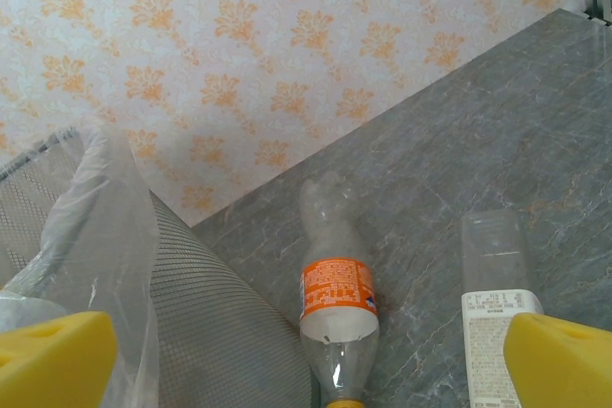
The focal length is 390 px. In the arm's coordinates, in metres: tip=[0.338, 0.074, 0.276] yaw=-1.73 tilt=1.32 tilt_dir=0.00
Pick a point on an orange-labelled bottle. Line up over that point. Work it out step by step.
Orange-labelled bottle: pixel (336, 292)
Where the gripper would land: below the image
Gap right in the image ≈ -0.089 m
Gap up in the image ≈ 0.140 m
Image right, in the arm's axes = (cos(yaw), sin(yaw)) = (cos(-1.73), sin(-1.73)) = (-0.159, -0.987)
Image up, in the arm's axes = (-sin(yaw), cos(yaw)) = (0.987, -0.159)
Move = gap right × image right + gap up × image up = -0.089 × (-0.159, -0.987) + 0.140 × (0.987, -0.159) = (0.152, 0.066) m
Goal = tip + move = (0.338, 0.074) + (0.152, 0.066) = (0.490, 0.140) m
Length of the move = √(0.152² + 0.066²) = 0.166 m
Lined up before the move (within 0.02 m)? 0.166 ≥ 0.02, so no
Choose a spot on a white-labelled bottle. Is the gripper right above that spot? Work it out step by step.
White-labelled bottle: pixel (496, 312)
Where the gripper would land: below the image
Gap right in the image ≈ 0.028 m
Gap up in the image ≈ 0.086 m
Image right, in the arm's axes = (cos(yaw), sin(yaw)) = (cos(-1.73), sin(-1.73)) = (-0.159, -0.987)
Image up, in the arm's axes = (-sin(yaw), cos(yaw)) = (0.987, -0.159)
Move = gap right × image right + gap up × image up = 0.028 × (-0.159, -0.987) + 0.086 × (0.987, -0.159) = (0.080, -0.041) m
Goal = tip + move = (0.338, 0.074) + (0.080, -0.041) = (0.418, 0.033) m
Length of the move = √(0.080² + (-0.041)²) = 0.090 m
Lined up (within 0.02 m)? 0.090 ≥ 0.02, so no
